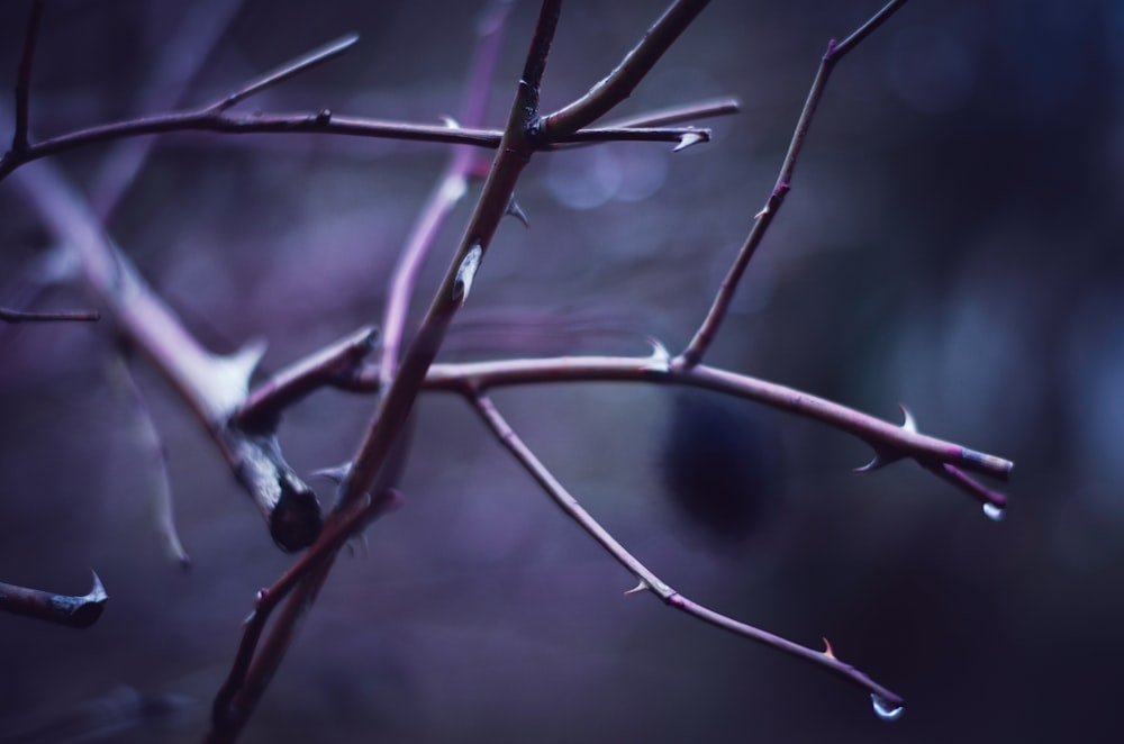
depth of the purple-toned branch at pixel (646,574) ... 12.9 cm
distance from the purple-toned branch at pixel (646,574) to the thin stem at pixel (718,383) ... 3.3 cm
the thin stem at pixel (718,383) range from camera ... 14.0 cm
sensor-to-pixel (556,370) distance ... 14.8 cm
